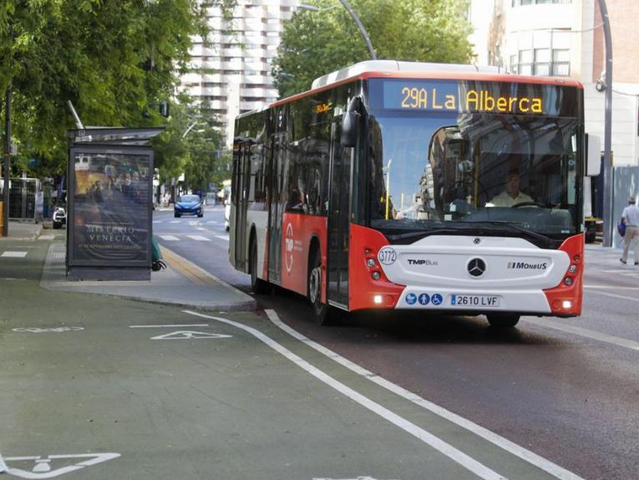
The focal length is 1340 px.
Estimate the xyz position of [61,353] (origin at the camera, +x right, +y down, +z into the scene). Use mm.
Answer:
(-2554, 1120, 13324)

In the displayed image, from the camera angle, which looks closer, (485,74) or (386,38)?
(485,74)

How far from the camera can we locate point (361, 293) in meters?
14.2

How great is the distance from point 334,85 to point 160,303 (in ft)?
16.5

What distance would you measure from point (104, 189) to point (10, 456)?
48.5ft

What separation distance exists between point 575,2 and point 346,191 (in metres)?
46.6

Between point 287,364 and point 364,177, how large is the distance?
275 cm

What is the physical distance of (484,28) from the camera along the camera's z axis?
7070 cm

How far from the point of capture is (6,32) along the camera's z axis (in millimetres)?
24231

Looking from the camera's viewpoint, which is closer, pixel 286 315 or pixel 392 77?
pixel 392 77

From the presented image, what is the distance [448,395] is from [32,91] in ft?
76.3

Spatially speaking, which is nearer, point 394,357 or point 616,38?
point 394,357

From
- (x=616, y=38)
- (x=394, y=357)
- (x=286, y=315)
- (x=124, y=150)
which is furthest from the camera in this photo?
(x=616, y=38)

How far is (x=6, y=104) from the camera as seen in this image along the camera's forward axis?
43.5 meters

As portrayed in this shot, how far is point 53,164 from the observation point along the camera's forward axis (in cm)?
6991

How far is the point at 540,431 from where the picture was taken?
867 cm

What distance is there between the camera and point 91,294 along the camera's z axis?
20.6 m

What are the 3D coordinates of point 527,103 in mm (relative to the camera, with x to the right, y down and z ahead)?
(2266, -1488, 14511)

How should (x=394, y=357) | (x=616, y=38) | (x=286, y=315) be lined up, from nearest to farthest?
(x=394, y=357)
(x=286, y=315)
(x=616, y=38)

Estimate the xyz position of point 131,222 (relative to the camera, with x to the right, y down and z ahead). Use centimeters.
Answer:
(-316, -29, 2257)

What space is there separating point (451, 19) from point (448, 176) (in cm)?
5290

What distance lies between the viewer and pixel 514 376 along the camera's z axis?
11643 millimetres

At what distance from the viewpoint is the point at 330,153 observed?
1575 centimetres
